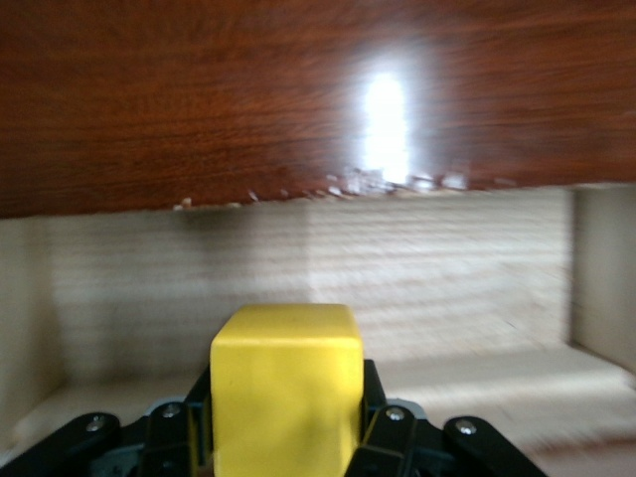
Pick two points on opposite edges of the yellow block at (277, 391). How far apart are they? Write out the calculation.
Physical size ≈ 5.0 cm
Edges: (212, 391), (362, 391)
Size in pixels = 362 - 212 = 150 px
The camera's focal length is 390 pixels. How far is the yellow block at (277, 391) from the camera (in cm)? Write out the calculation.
Depth = focal length · physical size / size in pixels = 390 · 5.0 / 150 = 13.0 cm
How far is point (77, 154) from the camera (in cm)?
12.0
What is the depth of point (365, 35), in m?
0.126
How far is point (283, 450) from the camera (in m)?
0.128
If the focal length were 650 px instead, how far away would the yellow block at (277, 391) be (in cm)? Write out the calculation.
Depth = focal length · physical size / size in pixels = 650 · 5.0 / 150 = 21.7 cm
